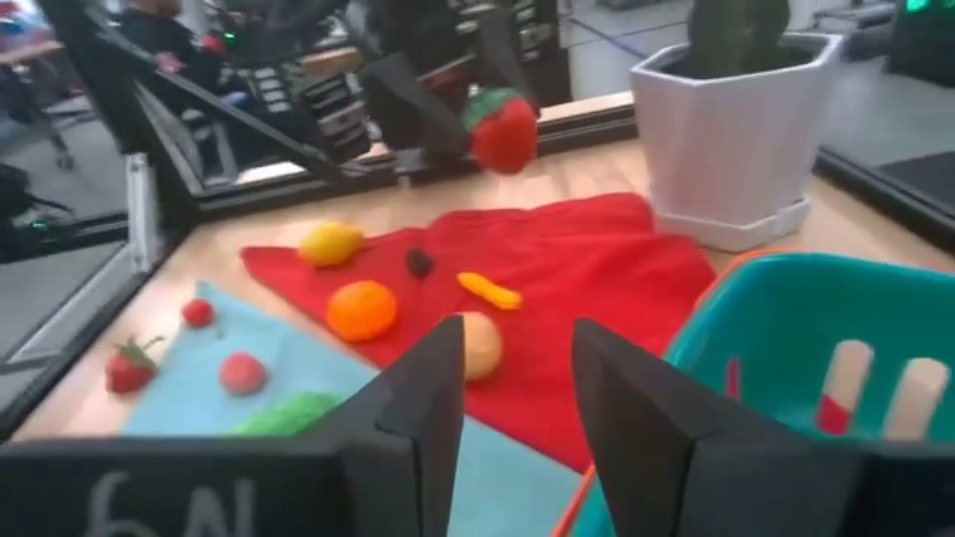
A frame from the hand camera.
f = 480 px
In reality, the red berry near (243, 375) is 3.3 centimetres wide.
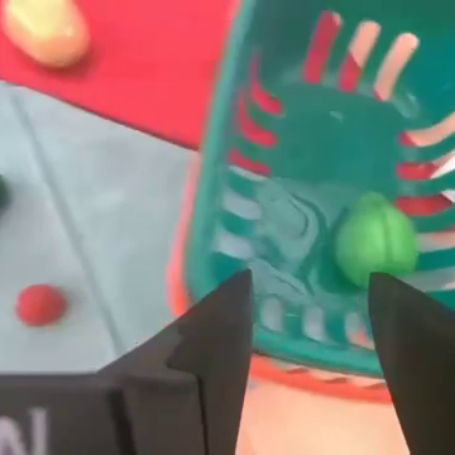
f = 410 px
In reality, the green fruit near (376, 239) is 4.8 centimetres wide.
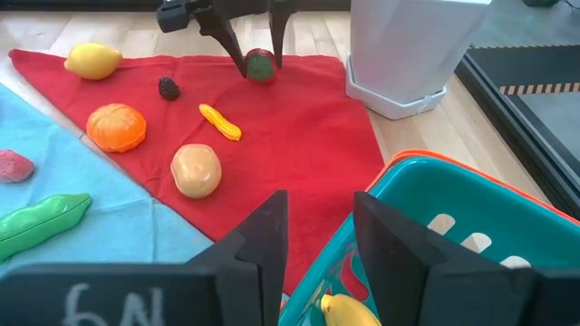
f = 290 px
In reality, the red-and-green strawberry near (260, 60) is 3.6 centimetres wide.
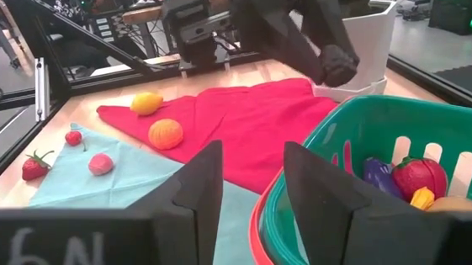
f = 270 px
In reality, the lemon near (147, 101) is 5.4 centimetres wide.
